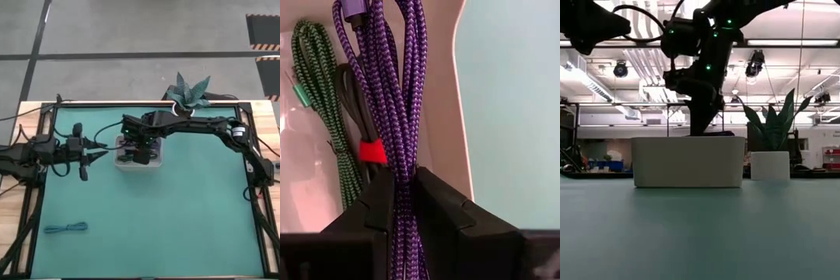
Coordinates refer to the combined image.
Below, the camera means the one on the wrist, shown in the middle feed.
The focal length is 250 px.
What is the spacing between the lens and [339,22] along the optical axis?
0.327ft

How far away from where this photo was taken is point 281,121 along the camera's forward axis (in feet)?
0.553

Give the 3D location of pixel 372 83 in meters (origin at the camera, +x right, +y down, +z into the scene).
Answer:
(-0.019, -0.022, 0.097)

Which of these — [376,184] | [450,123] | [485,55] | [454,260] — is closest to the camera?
[454,260]

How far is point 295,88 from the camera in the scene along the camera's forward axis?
166 millimetres

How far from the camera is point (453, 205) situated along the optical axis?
0.075m

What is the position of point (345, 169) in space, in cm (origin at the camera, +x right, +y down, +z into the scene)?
(-5.4, 2.2, 17.7)

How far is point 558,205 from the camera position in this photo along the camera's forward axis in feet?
0.792

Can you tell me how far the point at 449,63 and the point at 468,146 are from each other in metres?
0.082

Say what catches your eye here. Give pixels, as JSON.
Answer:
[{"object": "red band", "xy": [373, 151]}, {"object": "purple USB-C cable", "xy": [386, 78]}, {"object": "dark green cable", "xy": [320, 101]}]

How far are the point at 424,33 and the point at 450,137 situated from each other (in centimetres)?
7.9

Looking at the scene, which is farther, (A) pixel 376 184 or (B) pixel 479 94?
(B) pixel 479 94

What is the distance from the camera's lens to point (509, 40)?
207mm

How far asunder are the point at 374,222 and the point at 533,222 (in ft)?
0.702

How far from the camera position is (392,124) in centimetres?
9.6

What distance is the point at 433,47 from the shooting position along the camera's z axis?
0.157 meters

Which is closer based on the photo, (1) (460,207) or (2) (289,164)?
(1) (460,207)
